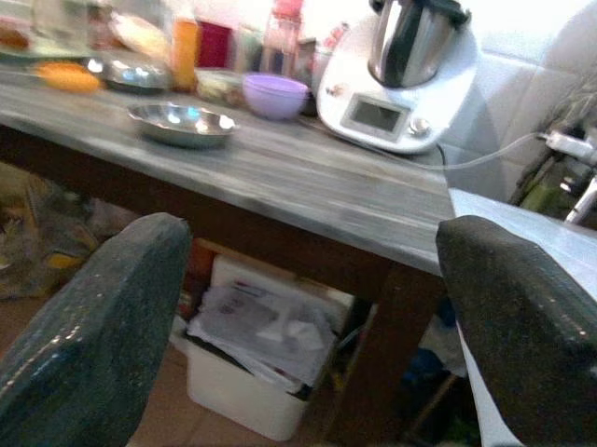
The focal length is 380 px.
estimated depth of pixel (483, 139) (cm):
98.5
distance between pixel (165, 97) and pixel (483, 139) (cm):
78.9
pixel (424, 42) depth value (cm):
74.0
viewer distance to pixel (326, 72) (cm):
82.1
